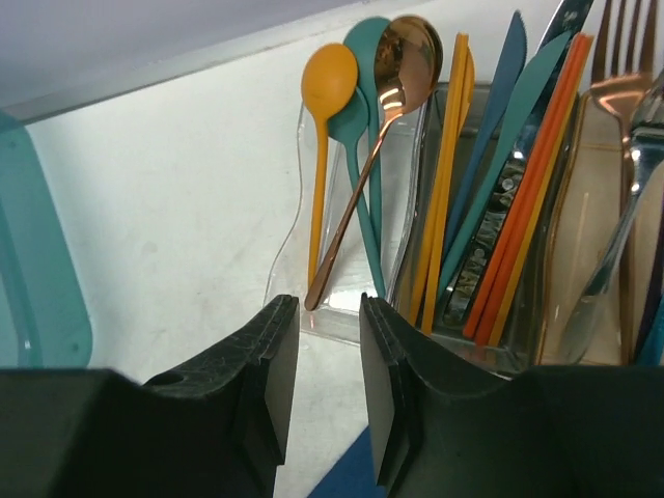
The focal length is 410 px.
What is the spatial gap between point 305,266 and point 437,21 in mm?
213

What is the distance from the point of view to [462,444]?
52 millimetres

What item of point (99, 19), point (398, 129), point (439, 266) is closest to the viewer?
point (439, 266)

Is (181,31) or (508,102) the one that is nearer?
(508,102)

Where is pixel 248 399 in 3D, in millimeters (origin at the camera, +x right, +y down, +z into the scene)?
(-15, 28, 74)

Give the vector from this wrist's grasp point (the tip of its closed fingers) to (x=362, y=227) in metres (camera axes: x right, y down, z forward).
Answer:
(0.025, -0.032, 0.128)

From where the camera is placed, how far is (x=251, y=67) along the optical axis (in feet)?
1.165

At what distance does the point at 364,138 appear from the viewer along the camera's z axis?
275 millimetres

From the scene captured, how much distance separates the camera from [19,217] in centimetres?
35.4

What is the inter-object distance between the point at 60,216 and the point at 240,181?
0.677 feet

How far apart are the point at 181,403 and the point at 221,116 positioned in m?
0.354

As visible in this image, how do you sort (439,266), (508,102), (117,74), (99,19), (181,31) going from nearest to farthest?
(508,102)
(439,266)
(99,19)
(181,31)
(117,74)

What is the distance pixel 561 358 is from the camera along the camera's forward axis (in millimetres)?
258

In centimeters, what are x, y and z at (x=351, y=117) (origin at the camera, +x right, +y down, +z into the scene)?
(1.4, -8.2, 25.9)

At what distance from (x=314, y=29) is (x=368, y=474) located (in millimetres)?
354

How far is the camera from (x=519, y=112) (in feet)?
0.735

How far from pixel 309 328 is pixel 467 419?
11.01 inches

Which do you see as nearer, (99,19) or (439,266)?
(439,266)

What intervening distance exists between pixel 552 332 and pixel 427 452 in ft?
0.768

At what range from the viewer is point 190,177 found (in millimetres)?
366

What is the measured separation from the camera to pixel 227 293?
346 millimetres

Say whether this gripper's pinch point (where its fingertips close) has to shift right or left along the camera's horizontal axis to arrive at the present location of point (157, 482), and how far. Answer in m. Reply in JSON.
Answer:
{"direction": "left", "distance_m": 0.016}

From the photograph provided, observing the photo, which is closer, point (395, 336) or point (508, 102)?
point (395, 336)

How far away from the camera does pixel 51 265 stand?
0.364 metres

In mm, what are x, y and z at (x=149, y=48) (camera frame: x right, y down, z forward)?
(-165, -183, 372)

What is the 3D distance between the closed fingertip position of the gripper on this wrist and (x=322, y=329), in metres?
0.174

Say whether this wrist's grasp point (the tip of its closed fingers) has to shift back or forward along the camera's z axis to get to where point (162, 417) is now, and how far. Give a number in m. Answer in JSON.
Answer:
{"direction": "back", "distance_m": 0.105}
